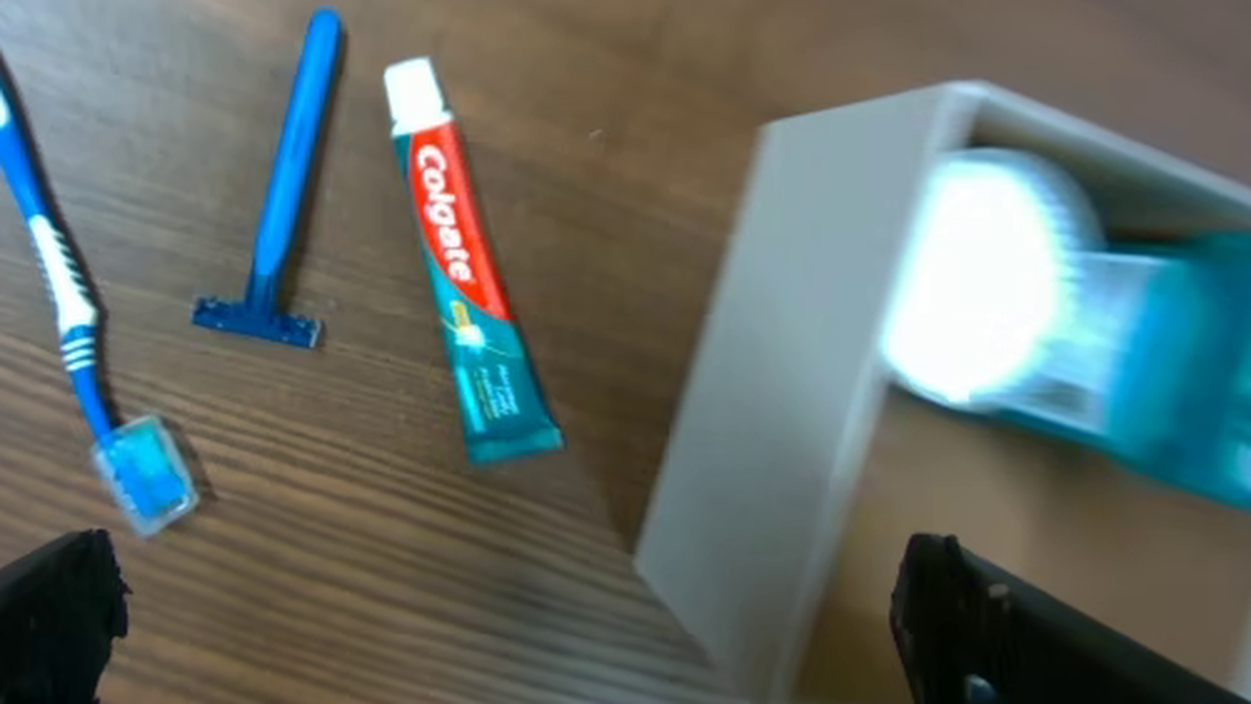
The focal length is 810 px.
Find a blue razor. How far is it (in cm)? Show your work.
Pixel: (245, 318)
Opposite edges: (254, 335), (322, 7)
Size in the image = √((322 - 254)² + (335 - 7)²) = 335 px
Real size ≈ 11.2 cm
Depth = focal length × real size / size in the image = 810 × 11.2 / 335 = 27.1 cm
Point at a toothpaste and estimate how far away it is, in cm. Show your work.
Pixel: (513, 430)
Opposite edges: (422, 59), (517, 455)
Size in the image = √((517 - 422)² + (455 - 59)²) = 407 px
Real size ≈ 14.4 cm
Depth = focal length × real size / size in the image = 810 × 14.4 / 407 = 28.7 cm
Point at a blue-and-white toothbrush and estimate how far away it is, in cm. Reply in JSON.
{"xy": [141, 463], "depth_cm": 26.9}
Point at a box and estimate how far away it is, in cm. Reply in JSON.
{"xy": [817, 468], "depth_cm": 22.8}
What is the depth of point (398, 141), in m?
0.273
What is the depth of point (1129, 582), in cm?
31.3
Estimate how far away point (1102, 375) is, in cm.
24.5
